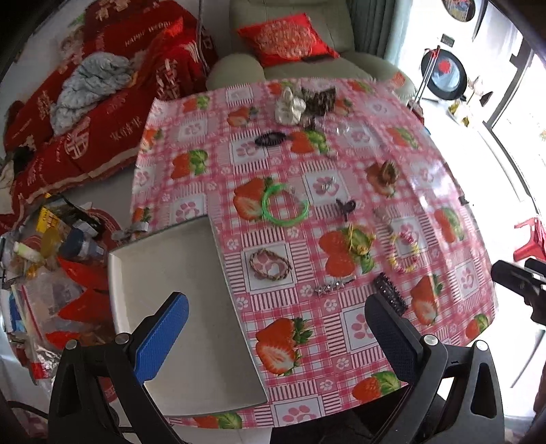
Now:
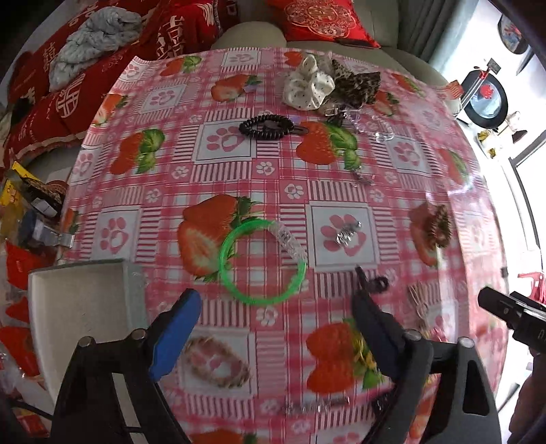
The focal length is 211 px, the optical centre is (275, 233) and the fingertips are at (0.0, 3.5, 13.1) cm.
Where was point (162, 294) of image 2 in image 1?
[229, 235]
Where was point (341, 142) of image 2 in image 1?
[316, 139]
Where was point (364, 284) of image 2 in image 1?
[342, 207]
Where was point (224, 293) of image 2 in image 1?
[267, 225]
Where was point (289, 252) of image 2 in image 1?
[298, 199]
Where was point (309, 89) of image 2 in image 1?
[290, 111]
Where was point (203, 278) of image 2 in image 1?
[254, 220]
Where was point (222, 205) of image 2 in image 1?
[256, 183]
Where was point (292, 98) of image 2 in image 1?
[281, 119]
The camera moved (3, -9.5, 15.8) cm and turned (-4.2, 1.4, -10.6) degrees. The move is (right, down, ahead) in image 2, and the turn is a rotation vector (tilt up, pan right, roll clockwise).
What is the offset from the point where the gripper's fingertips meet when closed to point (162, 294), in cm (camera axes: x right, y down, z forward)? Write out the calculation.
Same point in image 1: (229, 235)
Lens distortion: too large to triangulate
Estimated depth ≈ 17.7 cm
Right of the camera ≈ -10.9 cm
Down from the camera ≈ 5.9 cm
Offset = (right, down, depth) - fingertips = (-10.9, 5.9, 17.7) - (0.0, 3.5, 13.1) = (-10.9, 2.4, 4.6) cm
Between the fingers? no
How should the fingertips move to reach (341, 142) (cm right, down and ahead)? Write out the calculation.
Same point in image 1: (316, 139)
Lens distortion: too large to triangulate
Estimated depth ≈ 24.3 cm
Right of the camera ≈ 8.5 cm
Down from the camera ≈ -11.6 cm
Offset = (right, down, depth) - fingertips = (8.5, -11.6, 24.3) - (0.0, 3.5, 13.1) = (8.5, -15.1, 11.2) cm
Between the fingers? no
